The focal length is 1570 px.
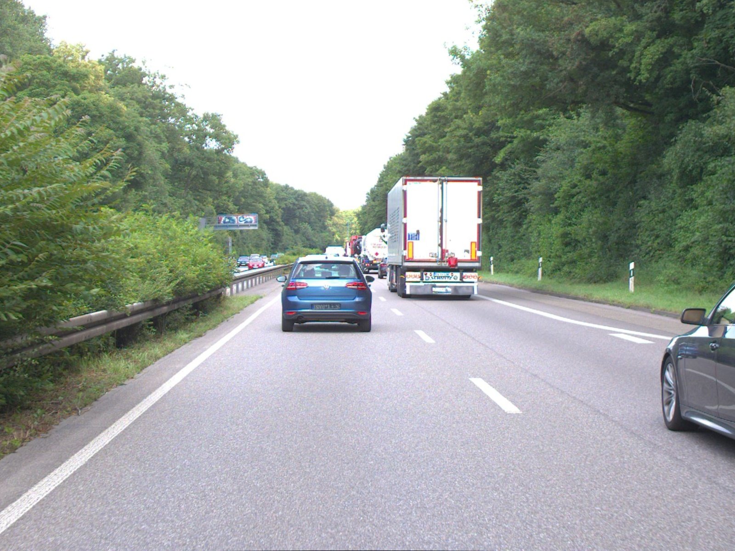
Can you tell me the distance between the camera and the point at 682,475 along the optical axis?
10.8 metres

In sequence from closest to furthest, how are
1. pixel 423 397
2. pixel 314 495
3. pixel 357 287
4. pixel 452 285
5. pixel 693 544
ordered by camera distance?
pixel 693 544
pixel 314 495
pixel 423 397
pixel 357 287
pixel 452 285

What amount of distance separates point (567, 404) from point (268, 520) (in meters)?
7.25

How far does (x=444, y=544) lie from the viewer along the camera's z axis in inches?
329

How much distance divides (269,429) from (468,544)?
5389 millimetres

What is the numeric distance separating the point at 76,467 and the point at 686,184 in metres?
45.5

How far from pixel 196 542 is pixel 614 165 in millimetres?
60790

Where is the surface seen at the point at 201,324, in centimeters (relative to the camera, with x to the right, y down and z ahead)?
(-319, 95, 3023)

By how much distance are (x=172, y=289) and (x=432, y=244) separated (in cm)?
2550

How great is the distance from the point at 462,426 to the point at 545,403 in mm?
2210

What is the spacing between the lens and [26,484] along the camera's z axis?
34.0ft

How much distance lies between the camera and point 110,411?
49.1 feet

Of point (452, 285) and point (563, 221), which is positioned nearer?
point (452, 285)

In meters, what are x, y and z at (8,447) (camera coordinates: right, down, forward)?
(-2.77, 1.32, 12.12)

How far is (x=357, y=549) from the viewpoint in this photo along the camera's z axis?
8.10 metres

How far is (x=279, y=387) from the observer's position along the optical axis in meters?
17.6

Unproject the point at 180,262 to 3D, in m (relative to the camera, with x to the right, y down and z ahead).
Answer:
(-3.29, -0.23, 27.59)

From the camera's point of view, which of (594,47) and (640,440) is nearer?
(640,440)

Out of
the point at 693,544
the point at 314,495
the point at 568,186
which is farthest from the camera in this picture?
the point at 568,186

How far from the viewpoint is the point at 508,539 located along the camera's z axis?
8.43 meters

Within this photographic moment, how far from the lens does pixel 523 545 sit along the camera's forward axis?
8.33 meters

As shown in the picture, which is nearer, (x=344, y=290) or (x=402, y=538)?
(x=402, y=538)

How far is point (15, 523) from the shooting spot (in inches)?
347
